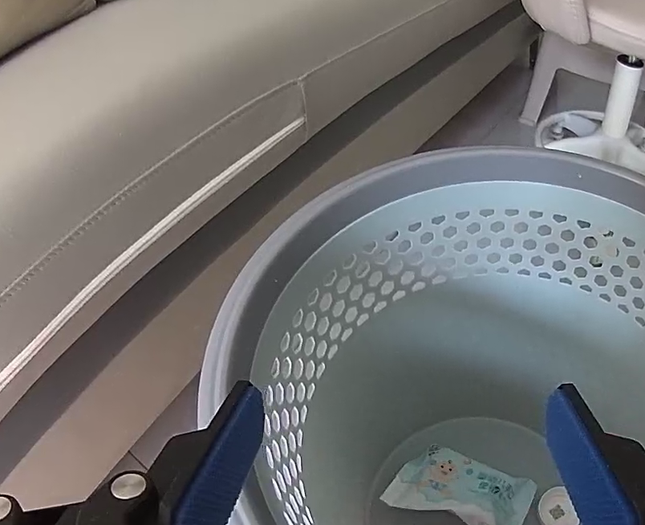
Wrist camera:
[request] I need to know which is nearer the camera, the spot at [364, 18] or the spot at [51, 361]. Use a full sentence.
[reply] Between the spot at [364, 18] and the spot at [51, 361], the one that comes first in depth is the spot at [51, 361].
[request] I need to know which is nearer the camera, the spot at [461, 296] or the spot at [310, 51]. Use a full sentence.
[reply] Between the spot at [461, 296] and the spot at [310, 51], the one that comes first in depth is the spot at [461, 296].
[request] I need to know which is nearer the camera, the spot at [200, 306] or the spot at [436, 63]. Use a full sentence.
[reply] Between the spot at [200, 306] and the spot at [436, 63], the one that comes first in depth is the spot at [200, 306].
